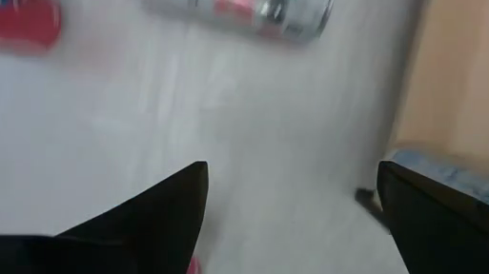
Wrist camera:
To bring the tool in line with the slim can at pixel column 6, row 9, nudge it left.
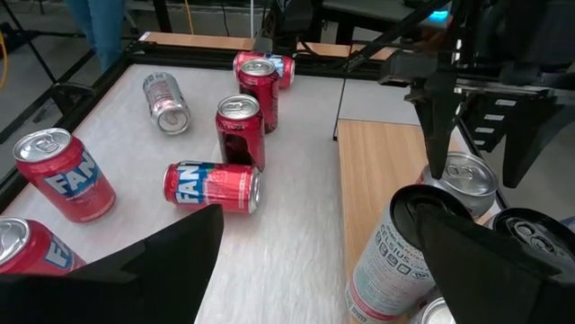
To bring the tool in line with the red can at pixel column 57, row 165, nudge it left.
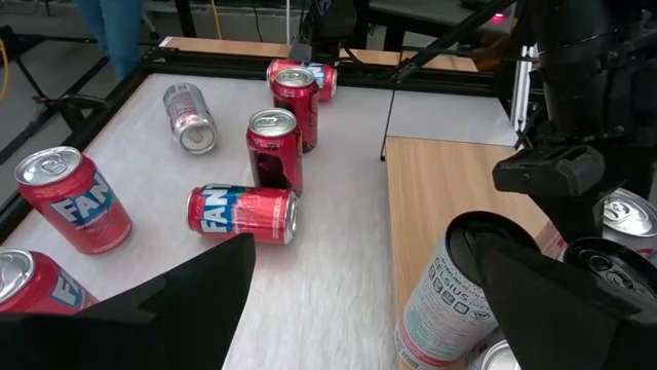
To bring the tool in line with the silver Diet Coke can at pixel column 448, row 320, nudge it right.
